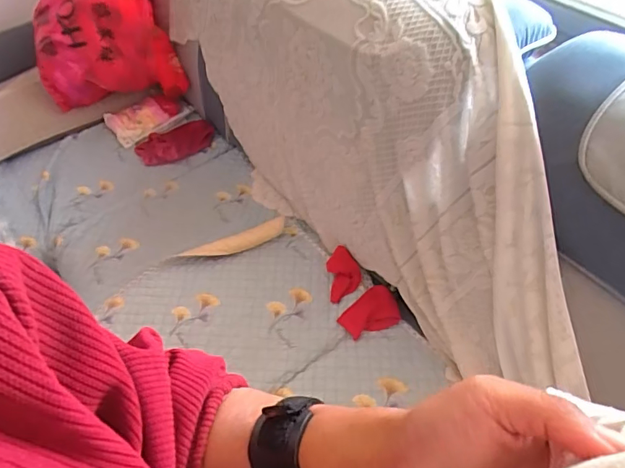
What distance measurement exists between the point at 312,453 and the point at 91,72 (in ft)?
4.53

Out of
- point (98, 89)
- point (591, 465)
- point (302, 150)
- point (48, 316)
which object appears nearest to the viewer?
point (591, 465)

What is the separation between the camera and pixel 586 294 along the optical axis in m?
0.66

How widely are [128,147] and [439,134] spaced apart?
3.278 ft

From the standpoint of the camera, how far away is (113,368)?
0.24m

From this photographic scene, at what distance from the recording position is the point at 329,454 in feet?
0.85

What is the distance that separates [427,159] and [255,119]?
0.51 metres

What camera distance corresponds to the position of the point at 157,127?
1.42 metres

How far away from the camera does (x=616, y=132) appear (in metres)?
0.60

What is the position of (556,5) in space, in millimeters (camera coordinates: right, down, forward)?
(407, -383, 773)

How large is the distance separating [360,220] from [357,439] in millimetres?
721

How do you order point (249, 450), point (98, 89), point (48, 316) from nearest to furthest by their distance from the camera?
1. point (48, 316)
2. point (249, 450)
3. point (98, 89)

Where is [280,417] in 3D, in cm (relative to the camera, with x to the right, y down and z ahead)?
(-2.0, 10.9, 28.1)

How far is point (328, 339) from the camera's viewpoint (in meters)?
0.99

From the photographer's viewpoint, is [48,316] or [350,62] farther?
[350,62]

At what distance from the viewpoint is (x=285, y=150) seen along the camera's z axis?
1.10 meters

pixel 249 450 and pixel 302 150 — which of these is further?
pixel 302 150

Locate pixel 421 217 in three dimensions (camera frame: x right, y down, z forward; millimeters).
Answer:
(192, -30, 827)

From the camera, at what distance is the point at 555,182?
0.63 metres

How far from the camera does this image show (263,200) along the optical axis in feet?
4.10

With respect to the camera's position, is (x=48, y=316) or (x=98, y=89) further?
(x=98, y=89)

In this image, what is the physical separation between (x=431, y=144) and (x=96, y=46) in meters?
1.01

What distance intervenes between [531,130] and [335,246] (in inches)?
21.06
